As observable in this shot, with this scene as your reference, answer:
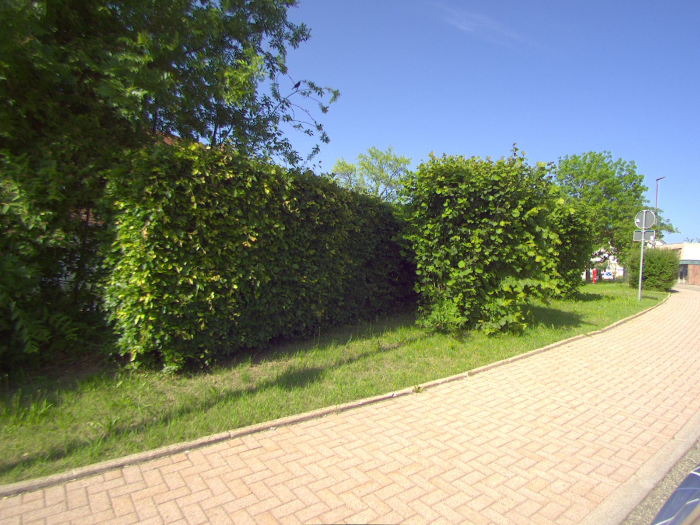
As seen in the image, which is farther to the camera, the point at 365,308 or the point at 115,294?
the point at 365,308

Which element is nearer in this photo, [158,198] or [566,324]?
[158,198]

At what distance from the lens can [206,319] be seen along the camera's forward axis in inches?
186

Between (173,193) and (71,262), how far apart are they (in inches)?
73.0

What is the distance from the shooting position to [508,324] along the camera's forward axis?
7.26m

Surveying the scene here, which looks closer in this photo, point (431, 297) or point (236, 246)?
point (236, 246)

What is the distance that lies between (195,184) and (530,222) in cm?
548

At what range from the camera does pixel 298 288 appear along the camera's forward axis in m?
5.76

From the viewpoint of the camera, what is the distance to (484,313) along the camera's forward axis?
7372 mm

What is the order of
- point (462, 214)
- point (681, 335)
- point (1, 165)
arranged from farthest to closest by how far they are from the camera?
point (681, 335) > point (462, 214) > point (1, 165)

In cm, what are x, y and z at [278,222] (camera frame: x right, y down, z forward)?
(-88, -48, 536)

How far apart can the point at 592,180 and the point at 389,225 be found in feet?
108

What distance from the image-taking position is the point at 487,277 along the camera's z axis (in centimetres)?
709

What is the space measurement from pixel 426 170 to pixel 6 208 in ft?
18.5

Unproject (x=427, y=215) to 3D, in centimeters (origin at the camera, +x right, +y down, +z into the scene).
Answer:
(134, -77, 745)

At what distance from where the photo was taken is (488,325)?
281 inches

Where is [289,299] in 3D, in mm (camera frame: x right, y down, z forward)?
(-772, 451, 5614)

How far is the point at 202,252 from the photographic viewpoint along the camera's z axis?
4632mm

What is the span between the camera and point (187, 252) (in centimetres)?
460

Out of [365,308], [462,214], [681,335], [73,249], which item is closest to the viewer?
[73,249]

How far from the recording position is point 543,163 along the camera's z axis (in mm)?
7778

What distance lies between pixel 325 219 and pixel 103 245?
2720 mm

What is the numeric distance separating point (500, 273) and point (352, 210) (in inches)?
111
